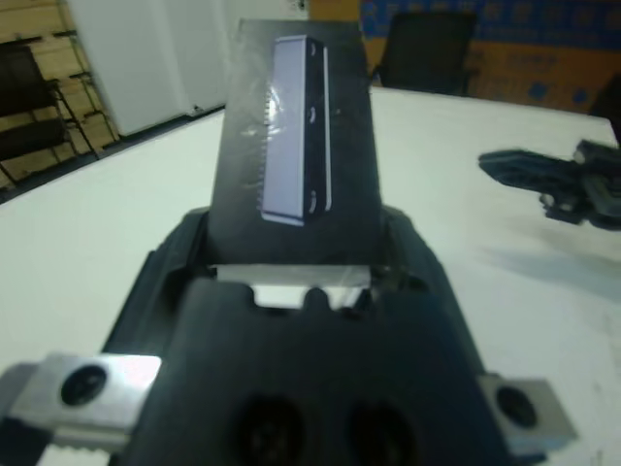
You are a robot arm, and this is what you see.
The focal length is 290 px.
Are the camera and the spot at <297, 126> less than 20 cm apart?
yes
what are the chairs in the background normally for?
sitting on
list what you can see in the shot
gripper, dark box with a picture on it, white table, chairs, another dark device on the right
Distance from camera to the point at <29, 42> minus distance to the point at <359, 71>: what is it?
181.6 cm
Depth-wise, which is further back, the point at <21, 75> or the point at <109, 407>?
the point at <21, 75>
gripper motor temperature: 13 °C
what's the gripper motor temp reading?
The gripper motor is reading 13 °C.
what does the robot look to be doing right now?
holding a dark box above a white table
